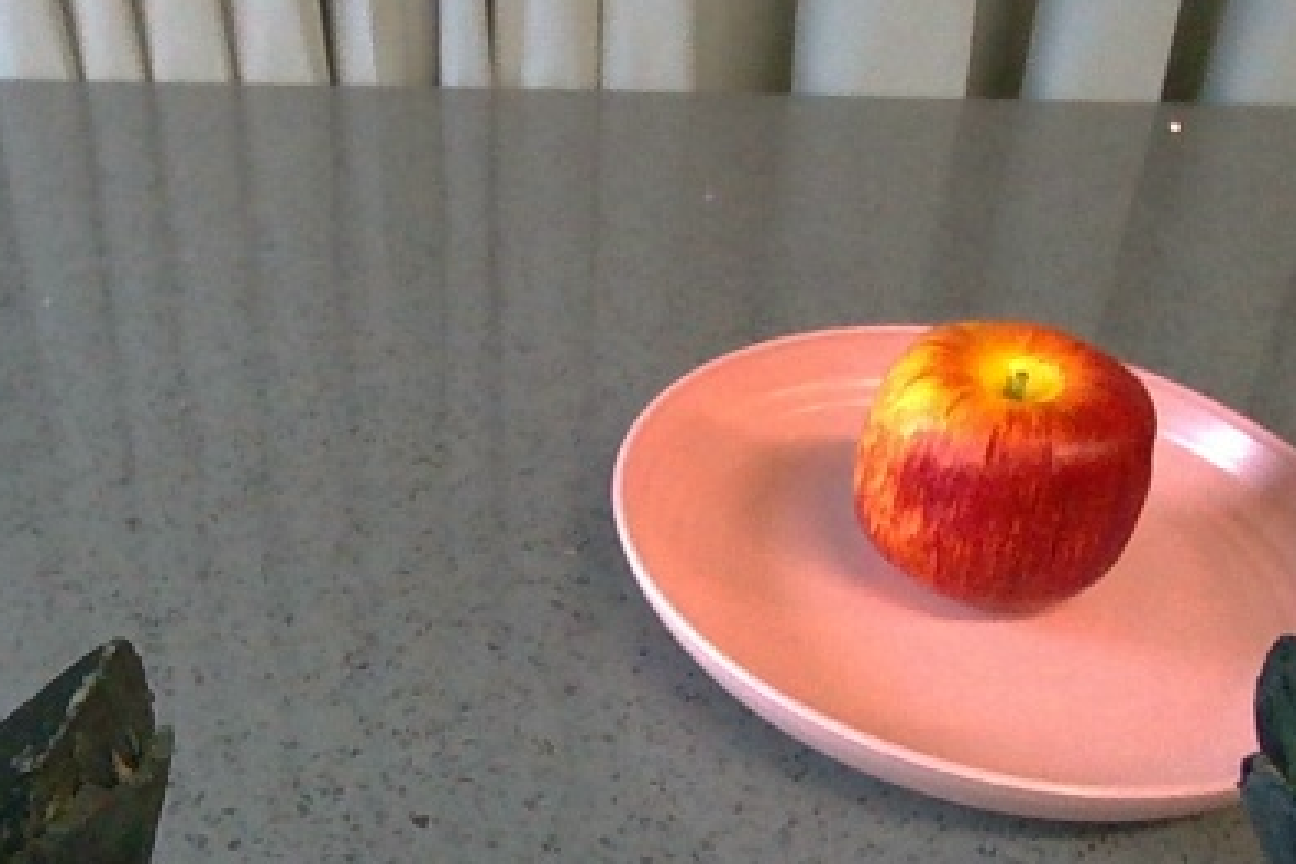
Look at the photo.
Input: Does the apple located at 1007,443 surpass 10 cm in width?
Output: no
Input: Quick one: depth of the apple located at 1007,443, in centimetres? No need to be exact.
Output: 30 cm
